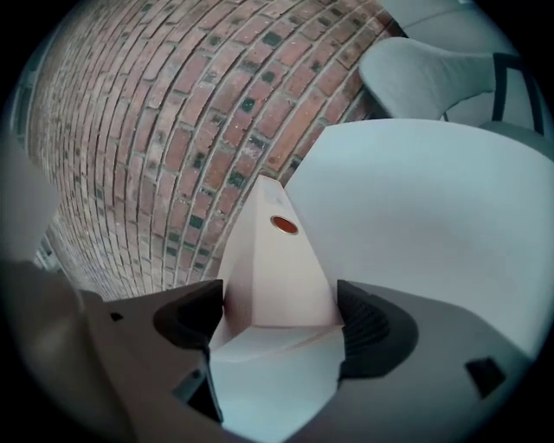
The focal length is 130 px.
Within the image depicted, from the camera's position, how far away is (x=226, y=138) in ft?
0.90

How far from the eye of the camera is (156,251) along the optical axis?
396 millimetres

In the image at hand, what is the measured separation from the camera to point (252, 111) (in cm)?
24.9

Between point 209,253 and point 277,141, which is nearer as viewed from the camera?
point 277,141

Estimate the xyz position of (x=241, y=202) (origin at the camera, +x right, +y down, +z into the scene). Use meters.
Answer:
(-0.098, -0.050, 0.361)

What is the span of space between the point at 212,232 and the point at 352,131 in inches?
17.22

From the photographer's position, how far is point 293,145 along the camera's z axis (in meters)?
0.30

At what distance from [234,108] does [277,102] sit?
0.10 m

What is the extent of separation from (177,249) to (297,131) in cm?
54.2

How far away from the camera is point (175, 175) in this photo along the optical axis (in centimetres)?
28.9

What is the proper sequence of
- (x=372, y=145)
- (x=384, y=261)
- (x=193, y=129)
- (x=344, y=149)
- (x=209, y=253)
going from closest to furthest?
(x=384, y=261) < (x=372, y=145) < (x=344, y=149) < (x=193, y=129) < (x=209, y=253)

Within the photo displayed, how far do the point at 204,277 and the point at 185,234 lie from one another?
0.771 feet

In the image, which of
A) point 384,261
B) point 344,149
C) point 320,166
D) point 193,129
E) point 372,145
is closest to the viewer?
point 384,261

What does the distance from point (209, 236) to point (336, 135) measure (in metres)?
0.44

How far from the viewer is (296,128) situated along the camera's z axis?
28.2 cm

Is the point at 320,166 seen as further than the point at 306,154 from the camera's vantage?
No

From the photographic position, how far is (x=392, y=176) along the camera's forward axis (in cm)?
9.3

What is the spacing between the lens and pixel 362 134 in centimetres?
14.5

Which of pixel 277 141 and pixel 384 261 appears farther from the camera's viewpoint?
pixel 277 141

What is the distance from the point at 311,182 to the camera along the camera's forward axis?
22.4cm

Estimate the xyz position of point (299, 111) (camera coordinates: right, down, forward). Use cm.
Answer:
(5.6, -26.4, 26.2)

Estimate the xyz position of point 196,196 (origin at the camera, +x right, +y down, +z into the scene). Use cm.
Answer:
(-22.3, -6.4, 33.1)

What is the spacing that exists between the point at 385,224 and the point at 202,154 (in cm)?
37.1
